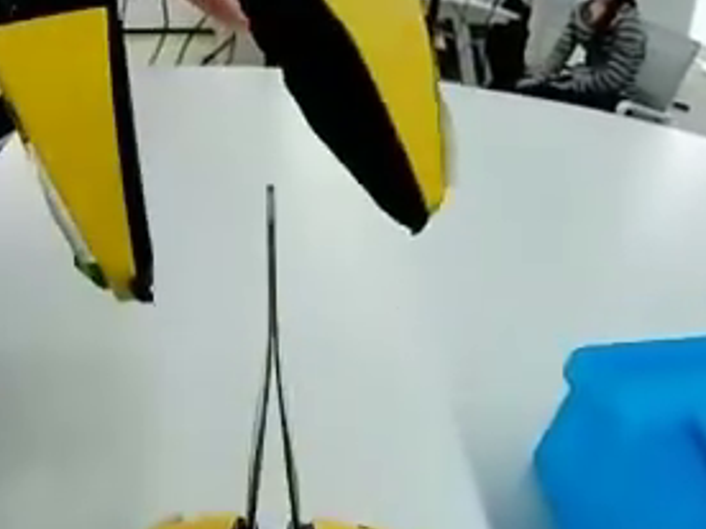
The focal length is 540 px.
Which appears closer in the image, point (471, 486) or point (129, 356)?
point (471, 486)

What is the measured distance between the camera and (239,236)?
296 millimetres

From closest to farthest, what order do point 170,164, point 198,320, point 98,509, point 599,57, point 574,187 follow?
1. point 98,509
2. point 198,320
3. point 170,164
4. point 574,187
5. point 599,57

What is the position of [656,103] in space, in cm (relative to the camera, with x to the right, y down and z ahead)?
(128.4, -66.5, 193.3)

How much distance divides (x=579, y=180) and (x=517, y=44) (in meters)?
2.038

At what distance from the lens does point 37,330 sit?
0.681ft

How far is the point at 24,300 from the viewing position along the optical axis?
0.730 feet

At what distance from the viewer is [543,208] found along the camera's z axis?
39.3 centimetres

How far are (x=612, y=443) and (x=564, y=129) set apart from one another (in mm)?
522

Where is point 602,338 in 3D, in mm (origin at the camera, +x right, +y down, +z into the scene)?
(138, 39, 272)

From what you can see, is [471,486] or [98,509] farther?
[471,486]

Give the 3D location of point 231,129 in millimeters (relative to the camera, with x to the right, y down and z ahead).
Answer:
(-99, -113, 429)

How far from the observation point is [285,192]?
0.346 meters

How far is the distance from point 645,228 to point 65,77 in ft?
1.451

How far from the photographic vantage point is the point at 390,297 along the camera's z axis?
27.1 centimetres

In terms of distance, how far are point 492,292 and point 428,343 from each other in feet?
0.205

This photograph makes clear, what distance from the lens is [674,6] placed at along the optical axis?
3.340m

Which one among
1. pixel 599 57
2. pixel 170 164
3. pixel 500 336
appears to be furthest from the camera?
pixel 599 57

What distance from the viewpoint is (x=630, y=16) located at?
174.6cm

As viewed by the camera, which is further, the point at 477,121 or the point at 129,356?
the point at 477,121

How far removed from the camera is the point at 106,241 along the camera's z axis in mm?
68

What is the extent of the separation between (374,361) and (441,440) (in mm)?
48

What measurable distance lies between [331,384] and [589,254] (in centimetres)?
22.4
